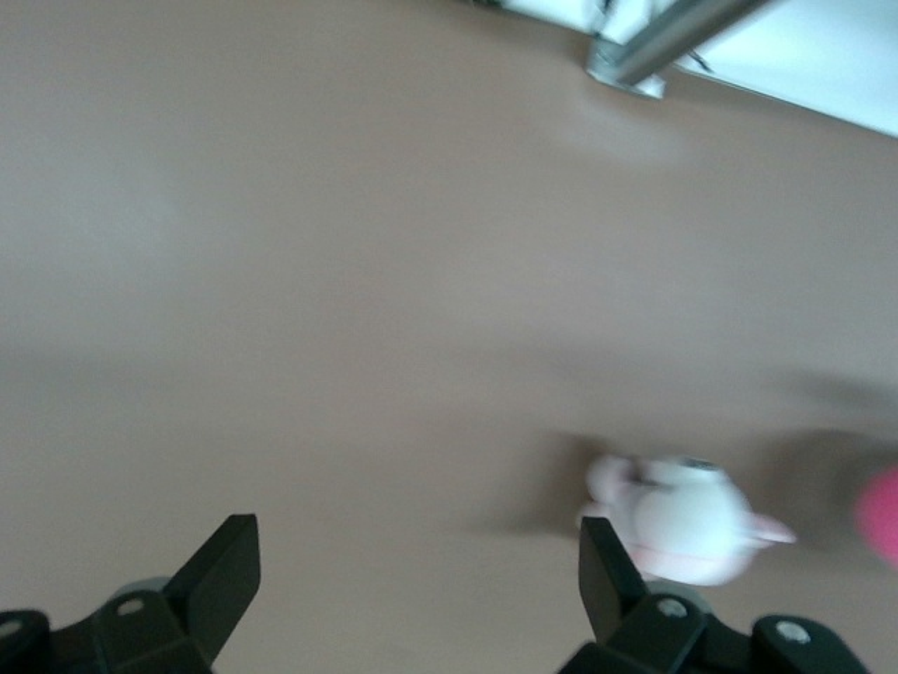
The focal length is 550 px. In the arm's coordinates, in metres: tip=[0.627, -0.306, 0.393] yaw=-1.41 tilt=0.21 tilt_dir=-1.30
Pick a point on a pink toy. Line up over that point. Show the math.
Pink toy: at (688, 527)
Spot straight below the gripper: (364, 381)
Error right in the image ≈ 0.269 m
Error up in the image ≈ -0.121 m
Image right, in the arm's axes = (cos(yaw), sin(yaw)) = (cos(-1.41), sin(-1.41)) = (0.160, -0.987)
Image up, in the arm's axes = (-sin(yaw), cos(yaw)) = (0.987, 0.160)
Move = error right * image right + error up * image up = 0.269 * (0.160, -0.987) + (-0.121) * (0.987, 0.160) = (-0.076, -0.285) m
Target = tip + move = (0.627, -0.306) + (-0.076, -0.285) = (0.551, -0.591) m
Distance to move = sqrt((-0.076)^2 + (-0.285)^2) = 0.295 m
Lined up already (within 0.02 m)? 0.295 >= 0.02, so no
